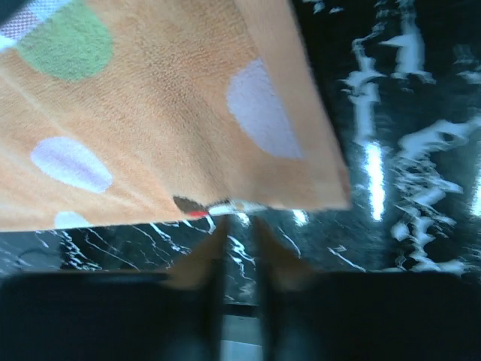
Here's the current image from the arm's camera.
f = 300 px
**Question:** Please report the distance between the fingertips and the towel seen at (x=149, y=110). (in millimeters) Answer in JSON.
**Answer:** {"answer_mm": 68}

